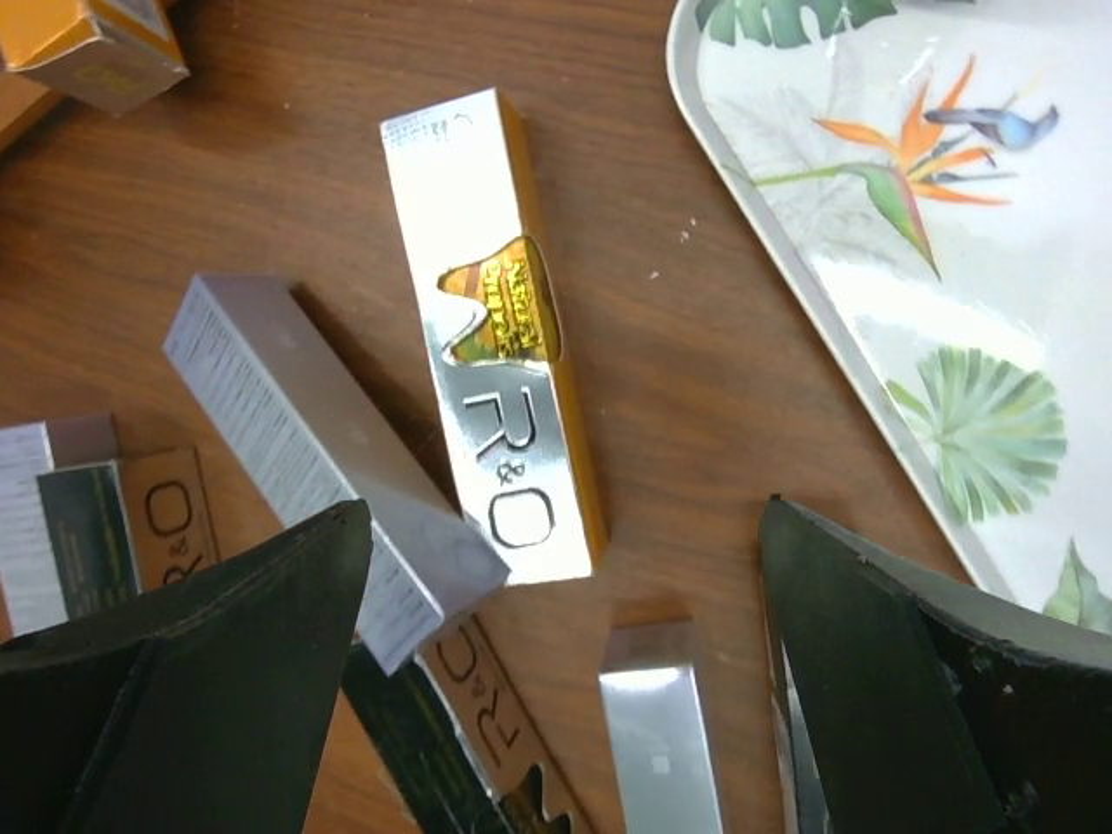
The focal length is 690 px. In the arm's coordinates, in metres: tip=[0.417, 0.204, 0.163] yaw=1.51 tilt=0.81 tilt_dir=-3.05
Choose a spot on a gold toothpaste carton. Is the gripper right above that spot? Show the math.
Gold toothpaste carton: pixel (457, 155)
Where the gripper would land: (622, 443)
Offset right in the image ≈ -0.058 m
Offset up in the image ≈ 0.111 m
Image right, in the arm's axes = (cos(yaw), sin(yaw)) = (cos(1.51), sin(1.51)) = (0.061, 0.998)
Image up, in the arm's axes = (-sin(yaw), cos(yaw)) = (-0.998, 0.061)
Move = offset right × image right + offset up × image up = -0.058 × (0.061, 0.998) + 0.111 × (-0.998, 0.061) = (-0.114, -0.051) m
New position = tip + move = (0.417, 0.204) + (-0.114, -0.051) = (0.303, 0.153) m
Distance to move = √((-0.114)² + (-0.051)²) = 0.125 m
Lined up (within 0.02 m)? 0.125 ≥ 0.02, so no
